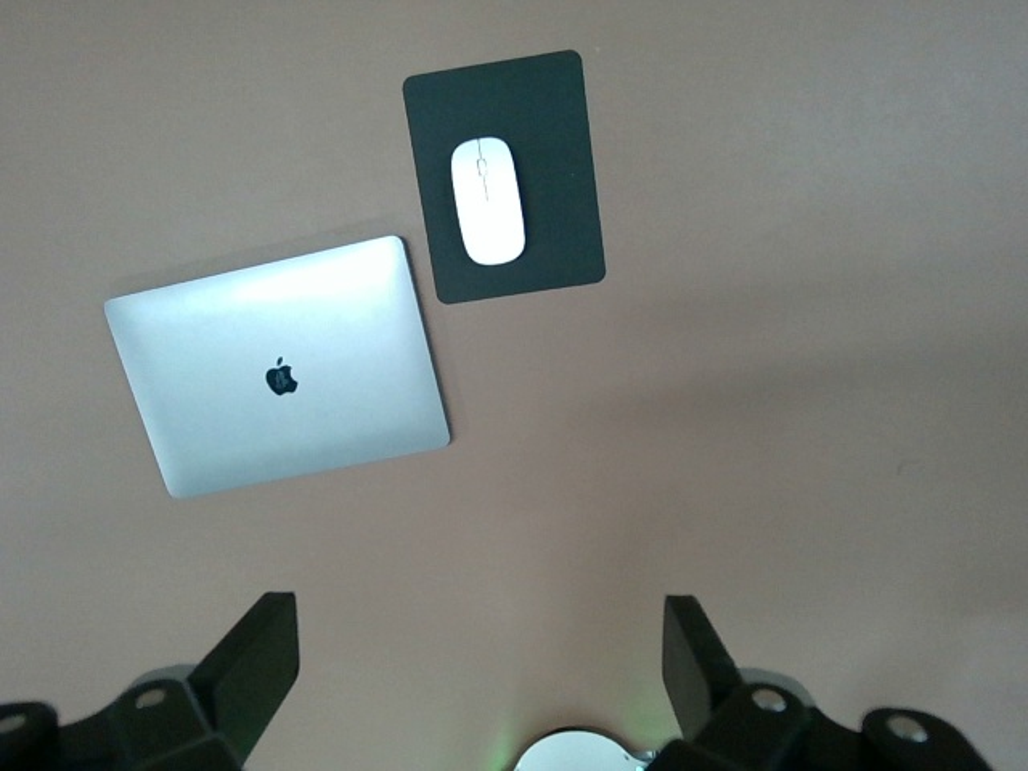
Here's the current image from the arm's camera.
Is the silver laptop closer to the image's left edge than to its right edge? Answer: yes
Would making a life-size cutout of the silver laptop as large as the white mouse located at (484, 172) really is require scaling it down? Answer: yes
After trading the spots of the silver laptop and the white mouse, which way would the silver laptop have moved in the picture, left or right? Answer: right
